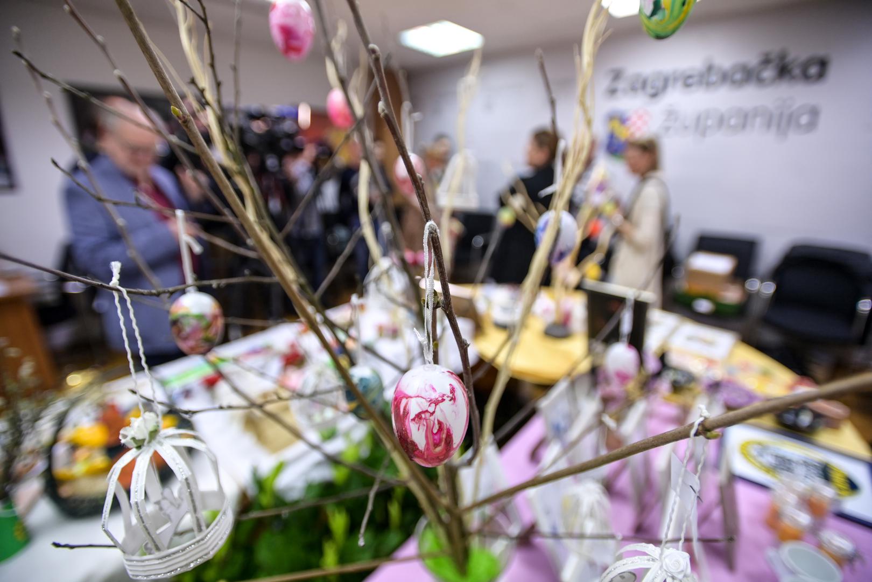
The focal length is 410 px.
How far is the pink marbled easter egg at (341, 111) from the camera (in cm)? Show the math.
Opposite edges: (331, 89), (346, 129)
Real size ≈ 10.2 cm
Size in pixels = √((346 - 331)² + (129 - 89)²) = 43 px
Depth = focal length · real size / size in pixels = 410 · 10.2 / 43 = 97.3 cm
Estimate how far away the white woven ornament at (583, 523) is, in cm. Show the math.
Opposite edges: (590, 479), (588, 581)
Real size ≈ 15.4 cm
Size in pixels = √((590 - 588)² + (581 - 479)²) = 102 px
Depth = focal length · real size / size in pixels = 410 · 15.4 / 102 = 61.9 cm
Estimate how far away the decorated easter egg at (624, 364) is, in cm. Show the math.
Opposite edges: (621, 341), (621, 386)
Real size ≈ 8.1 cm
Size in pixels = 386 - 341 = 45 px
Depth = focal length · real size / size in pixels = 410 · 8.1 / 45 = 73.8 cm
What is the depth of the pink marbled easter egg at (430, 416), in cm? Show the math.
Opposite edges: (430, 364), (430, 467)
Real size ≈ 7.3 cm
Size in pixels = 467 - 364 = 103 px
Depth = focal length · real size / size in pixels = 410 · 7.3 / 103 = 29.1 cm
